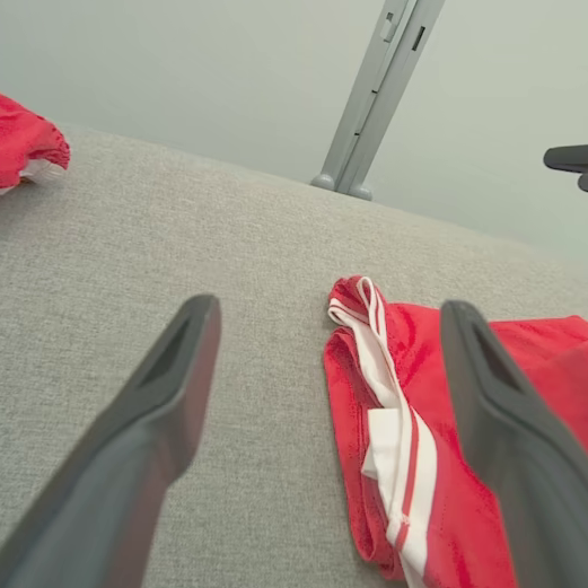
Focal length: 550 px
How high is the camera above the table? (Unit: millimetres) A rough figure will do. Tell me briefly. The lens's height over the table is 215 millimeters.
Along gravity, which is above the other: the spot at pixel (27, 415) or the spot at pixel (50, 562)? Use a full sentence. Of the spot at pixel (27, 415) and the spot at pixel (50, 562), the spot at pixel (50, 562) is higher.
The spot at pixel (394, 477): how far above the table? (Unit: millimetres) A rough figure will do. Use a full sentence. Measured up from the table, the spot at pixel (394, 477) is at 30 millimeters.
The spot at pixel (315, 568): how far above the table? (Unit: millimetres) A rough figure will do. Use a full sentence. Relative to the table, the height of the spot at pixel (315, 568) is 0 millimeters.
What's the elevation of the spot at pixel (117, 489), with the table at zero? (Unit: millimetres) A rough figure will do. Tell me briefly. The spot at pixel (117, 489) is 150 millimeters above the table.
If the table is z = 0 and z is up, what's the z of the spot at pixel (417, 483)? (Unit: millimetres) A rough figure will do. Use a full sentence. Measured up from the table, the spot at pixel (417, 483) is at 33 millimeters.
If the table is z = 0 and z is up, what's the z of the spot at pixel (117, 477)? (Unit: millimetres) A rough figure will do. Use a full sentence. Measured up from the table, the spot at pixel (117, 477) is at 150 millimeters.
